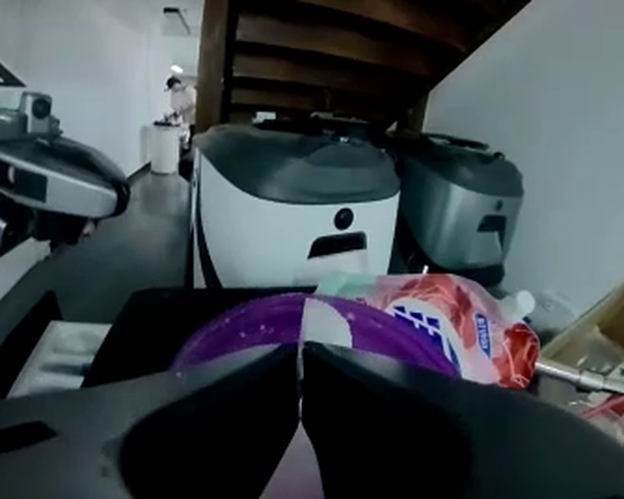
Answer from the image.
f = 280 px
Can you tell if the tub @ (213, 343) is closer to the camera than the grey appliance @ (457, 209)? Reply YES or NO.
YES
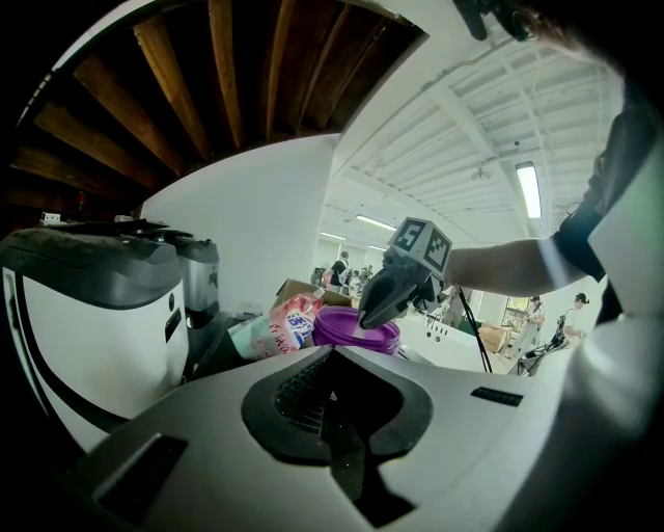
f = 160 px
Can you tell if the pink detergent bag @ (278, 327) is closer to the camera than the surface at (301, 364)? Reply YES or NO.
NO
